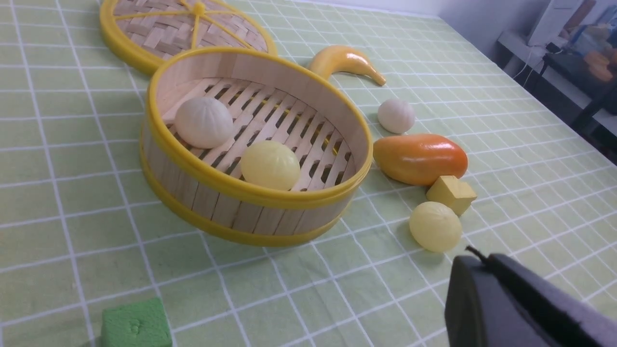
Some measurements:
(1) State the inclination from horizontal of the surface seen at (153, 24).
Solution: 13°
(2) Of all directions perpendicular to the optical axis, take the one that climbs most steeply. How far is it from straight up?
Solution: 38°
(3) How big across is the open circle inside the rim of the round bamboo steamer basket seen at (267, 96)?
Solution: 210 mm
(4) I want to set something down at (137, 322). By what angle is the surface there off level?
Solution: 2°
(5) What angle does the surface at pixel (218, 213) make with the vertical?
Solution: 3°
